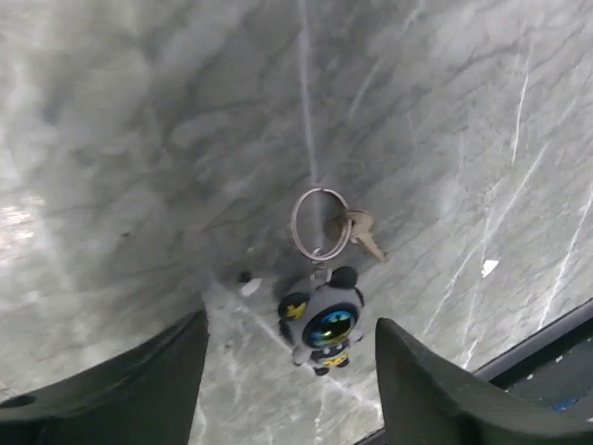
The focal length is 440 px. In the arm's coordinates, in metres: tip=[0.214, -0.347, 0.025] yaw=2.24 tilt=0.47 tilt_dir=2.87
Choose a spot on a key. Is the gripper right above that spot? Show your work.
Key: at (361, 233)
Where the gripper would land: (291, 324)
Offset right in the picture: about 0.031 m
Offset up in the picture: about 0.023 m
Picture right, in the arm's axes = (cos(yaw), sin(yaw)) = (cos(2.24), sin(2.24)) = (-0.620, 0.784)
Picture up, in the arm's axes = (-sin(yaw), cos(yaw)) = (-0.784, -0.620)
Move = offset right * picture right + offset up * picture up = 0.031 * (-0.620, 0.784) + 0.023 * (-0.784, -0.620) = (-0.037, 0.010) m
New position = tip + move = (0.214, -0.347) + (-0.037, 0.010) = (0.177, -0.337) m
Length of the move = sqrt((-0.037)^2 + 0.010^2) = 0.038 m
Lined up (within 0.02 m)? 0.038 >= 0.02, so no
